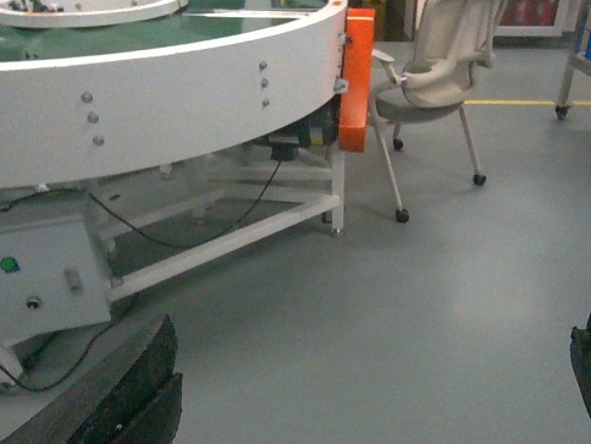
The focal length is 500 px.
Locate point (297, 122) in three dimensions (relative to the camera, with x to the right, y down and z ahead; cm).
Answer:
(0.8, -30.8, 153.6)

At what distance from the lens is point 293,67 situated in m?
1.232

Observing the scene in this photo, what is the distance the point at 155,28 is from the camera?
1.414 meters

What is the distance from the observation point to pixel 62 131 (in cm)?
99.7

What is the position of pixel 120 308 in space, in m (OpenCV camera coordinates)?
(-0.554, 0.277, 1.633)

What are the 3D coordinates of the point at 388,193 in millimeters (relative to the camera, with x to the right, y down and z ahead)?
(419, -125, 2176)

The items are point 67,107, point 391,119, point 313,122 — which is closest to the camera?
point 67,107

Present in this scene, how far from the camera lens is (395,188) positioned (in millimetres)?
1936

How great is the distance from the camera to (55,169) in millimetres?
1034

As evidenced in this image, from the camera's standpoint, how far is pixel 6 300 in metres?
1.223

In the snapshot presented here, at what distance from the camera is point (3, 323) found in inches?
49.31

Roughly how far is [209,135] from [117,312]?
777mm

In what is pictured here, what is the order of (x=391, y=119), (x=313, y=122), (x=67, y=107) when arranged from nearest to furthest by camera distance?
(x=67, y=107) < (x=313, y=122) < (x=391, y=119)

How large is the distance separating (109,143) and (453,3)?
46.76 inches

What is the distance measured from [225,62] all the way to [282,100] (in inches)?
7.96

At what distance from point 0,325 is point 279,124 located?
83.0 cm

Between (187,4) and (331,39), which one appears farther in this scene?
(187,4)

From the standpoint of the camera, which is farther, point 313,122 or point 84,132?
point 313,122

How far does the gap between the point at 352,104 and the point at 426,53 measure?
0.411 m

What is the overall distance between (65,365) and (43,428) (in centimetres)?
155.0

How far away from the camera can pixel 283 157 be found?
164.0 centimetres

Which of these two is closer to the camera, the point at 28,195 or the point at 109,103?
the point at 109,103

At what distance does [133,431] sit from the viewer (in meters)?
0.085
